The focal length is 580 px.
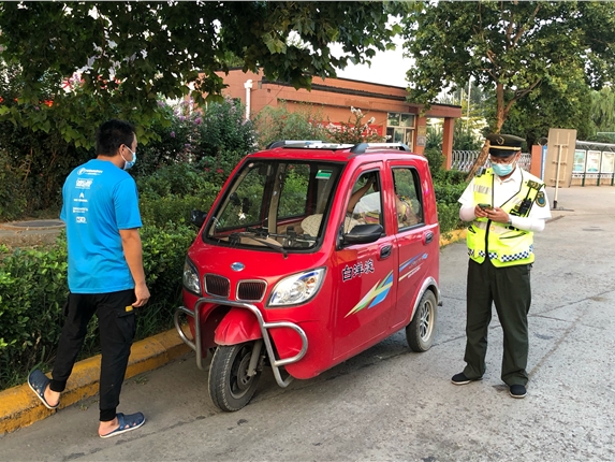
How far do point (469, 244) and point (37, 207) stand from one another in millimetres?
8819

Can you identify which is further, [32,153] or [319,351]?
[32,153]

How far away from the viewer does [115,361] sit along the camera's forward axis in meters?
3.77

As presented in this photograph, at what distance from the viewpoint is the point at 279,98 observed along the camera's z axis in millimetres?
19004

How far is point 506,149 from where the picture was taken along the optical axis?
4.55 metres

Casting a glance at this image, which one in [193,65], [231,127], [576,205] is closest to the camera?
[193,65]

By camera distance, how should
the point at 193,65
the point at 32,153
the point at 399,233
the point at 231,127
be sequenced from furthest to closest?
1. the point at 231,127
2. the point at 32,153
3. the point at 193,65
4. the point at 399,233

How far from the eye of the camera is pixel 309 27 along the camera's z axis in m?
4.96

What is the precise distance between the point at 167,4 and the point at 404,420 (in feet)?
15.6

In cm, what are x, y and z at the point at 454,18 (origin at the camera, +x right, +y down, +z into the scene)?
(476, -686, 1867)

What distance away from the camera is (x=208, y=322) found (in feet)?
14.3

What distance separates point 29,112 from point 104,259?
11.0ft

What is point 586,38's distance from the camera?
18.0 meters

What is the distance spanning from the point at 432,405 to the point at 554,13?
1710 cm

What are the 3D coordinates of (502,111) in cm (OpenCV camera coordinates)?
(687, -421, 2029)

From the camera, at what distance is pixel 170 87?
21.5ft

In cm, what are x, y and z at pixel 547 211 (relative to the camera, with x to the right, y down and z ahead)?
(189, -16, 452)

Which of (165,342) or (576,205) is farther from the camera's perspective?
(576,205)

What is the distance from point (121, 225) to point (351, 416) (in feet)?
6.87

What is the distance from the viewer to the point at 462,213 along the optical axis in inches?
189

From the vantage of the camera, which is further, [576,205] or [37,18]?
[576,205]

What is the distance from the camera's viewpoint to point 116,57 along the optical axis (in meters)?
6.38

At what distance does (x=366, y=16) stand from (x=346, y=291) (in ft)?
8.70
